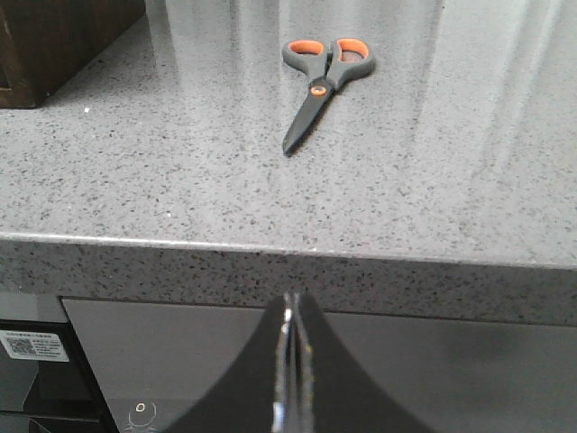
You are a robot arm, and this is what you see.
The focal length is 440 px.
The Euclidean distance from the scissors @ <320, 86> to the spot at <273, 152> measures 0.088 m.
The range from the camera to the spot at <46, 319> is 0.268 m.
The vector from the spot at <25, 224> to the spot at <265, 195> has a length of 0.114 m.
